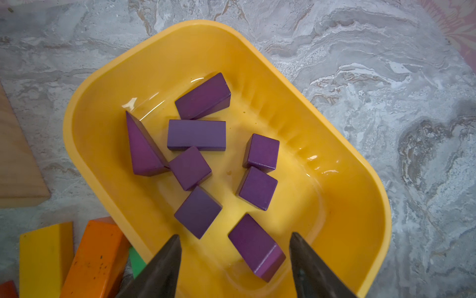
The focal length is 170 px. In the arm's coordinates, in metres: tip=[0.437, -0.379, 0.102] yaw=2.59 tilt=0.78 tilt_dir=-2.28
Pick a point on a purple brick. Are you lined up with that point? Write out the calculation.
Purple brick: pixel (261, 253)
Where the gripper would land if lowered straight down: (224, 222)
Gap right in the picture ≈ 0.031 m
Gap up in the picture ≈ -0.021 m
Picture right, in the arm's axes = (cos(yaw), sin(yaw)) = (cos(2.59), sin(2.59)) = (-0.852, 0.524)
Picture up, in the arm's axes = (-sin(yaw), cos(yaw)) = (-0.524, -0.852)
Move = gap right · picture right + gap up · picture up = 0.031 · (-0.852, 0.524) + (-0.021) · (-0.524, -0.852) = (-0.015, 0.034) m
Target = tip + move = (0.437, -0.379) + (-0.015, 0.034) = (0.422, -0.345) m
Length of the move = √((-0.015)² + 0.034²) = 0.037 m
Lined up (within 0.02 m)? 0.037 ≥ 0.02, so no
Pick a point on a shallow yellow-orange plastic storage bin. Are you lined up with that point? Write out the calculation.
Shallow yellow-orange plastic storage bin: pixel (329, 203)
Where the gripper would land if lowered straight down: (224, 222)
Gap right in the picture ≈ 0.112 m
Gap up in the picture ≈ 0.018 m
Picture right, in the arm's axes = (cos(yaw), sin(yaw)) = (cos(2.59), sin(2.59)) = (-0.852, 0.524)
Picture up, in the arm's axes = (-sin(yaw), cos(yaw)) = (-0.524, -0.852)
Move = gap right · picture right + gap up · picture up = 0.112 · (-0.852, 0.524) + 0.018 · (-0.524, -0.852) = (-0.105, 0.043) m
Target = tip + move = (0.437, -0.379) + (-0.105, 0.043) = (0.332, -0.336) m
Length of the move = √((-0.105)² + 0.043²) = 0.113 m
Lined up (within 0.02 m)? 0.113 ≥ 0.02, so no
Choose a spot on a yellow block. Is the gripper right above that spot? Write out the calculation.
Yellow block: pixel (47, 243)
Where the gripper would land if lowered straight down: (224, 222)
Gap right in the picture ≈ -0.149 m
Gap up in the picture ≈ -0.012 m
Picture right, in the arm's axes = (cos(yaw), sin(yaw)) = (cos(2.59), sin(2.59)) = (-0.852, 0.524)
Picture up, in the arm's axes = (-sin(yaw), cos(yaw)) = (-0.524, -0.852)
Move = gap right · picture right + gap up · picture up = -0.149 · (-0.852, 0.524) + (-0.012) · (-0.524, -0.852) = (0.133, -0.068) m
Target = tip + move = (0.437, -0.379) + (0.133, -0.068) = (0.570, -0.447) m
Length of the move = √(0.133² + (-0.068)²) = 0.149 m
Lined up (within 0.02 m)? 0.149 ≥ 0.02, so no
